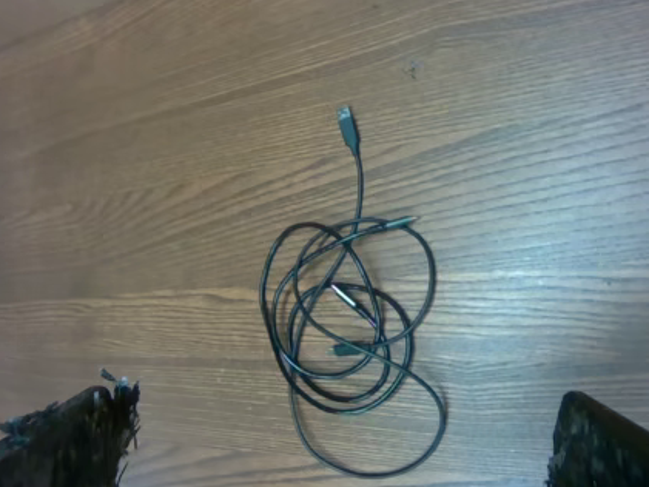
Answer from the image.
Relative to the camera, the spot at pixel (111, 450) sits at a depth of 3.6 in.
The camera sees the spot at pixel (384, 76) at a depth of 18.2 in.
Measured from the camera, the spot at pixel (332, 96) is 19.1 in away.
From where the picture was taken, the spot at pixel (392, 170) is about 17.8 in away.
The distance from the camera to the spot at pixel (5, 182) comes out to 28.3 in.
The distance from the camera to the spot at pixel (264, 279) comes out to 19.8 in.
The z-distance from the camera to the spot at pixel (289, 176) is 19.8 in.
